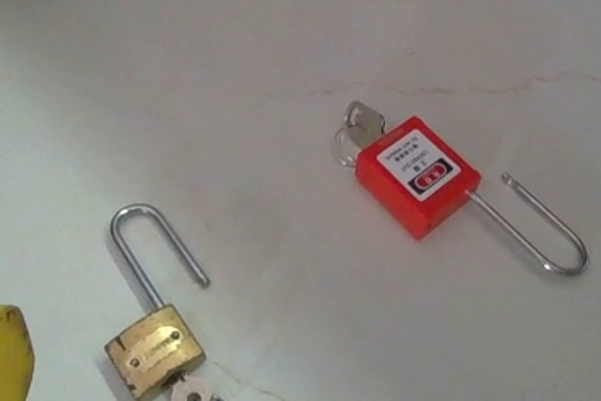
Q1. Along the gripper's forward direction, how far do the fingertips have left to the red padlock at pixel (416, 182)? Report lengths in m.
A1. Estimated 0.174 m.

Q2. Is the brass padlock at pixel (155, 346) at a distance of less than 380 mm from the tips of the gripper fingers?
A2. yes

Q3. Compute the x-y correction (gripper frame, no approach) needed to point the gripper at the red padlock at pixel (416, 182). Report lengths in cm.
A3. Go 3.2 cm to the right and 8.5 cm down.

